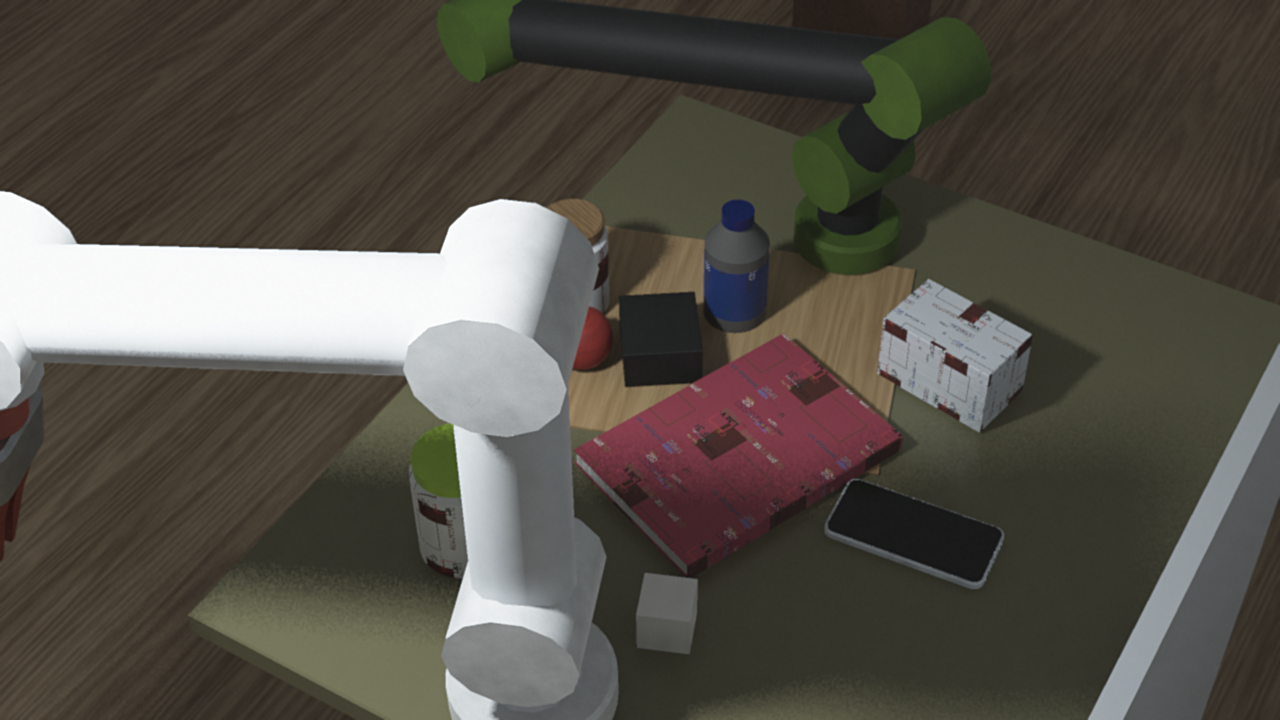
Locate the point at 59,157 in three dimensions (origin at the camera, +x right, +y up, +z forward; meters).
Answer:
(-0.993, 0.346, 3.214)

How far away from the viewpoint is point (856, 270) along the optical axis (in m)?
1.808

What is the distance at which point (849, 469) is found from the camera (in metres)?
1.618

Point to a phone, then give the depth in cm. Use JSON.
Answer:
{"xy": [915, 533], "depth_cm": 158.1}

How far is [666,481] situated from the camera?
1610mm

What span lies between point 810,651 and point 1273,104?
6.985 feet

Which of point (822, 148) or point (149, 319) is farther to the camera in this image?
point (822, 148)

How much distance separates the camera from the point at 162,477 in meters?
2.697

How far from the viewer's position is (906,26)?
3164 millimetres

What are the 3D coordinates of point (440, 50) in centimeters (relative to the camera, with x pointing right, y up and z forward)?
(-36.3, 56.3, 341.9)

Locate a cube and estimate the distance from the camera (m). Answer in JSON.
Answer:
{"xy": [666, 613], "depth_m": 1.482}

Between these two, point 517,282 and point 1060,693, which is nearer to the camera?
point 517,282

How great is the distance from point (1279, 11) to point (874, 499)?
2.242 metres

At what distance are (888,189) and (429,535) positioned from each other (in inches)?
25.65

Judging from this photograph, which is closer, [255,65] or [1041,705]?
[1041,705]

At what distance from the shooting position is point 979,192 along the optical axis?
312.0 cm

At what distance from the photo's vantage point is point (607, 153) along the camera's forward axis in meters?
3.204

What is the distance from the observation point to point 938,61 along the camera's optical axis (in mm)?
1599

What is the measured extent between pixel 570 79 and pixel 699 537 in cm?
190.9
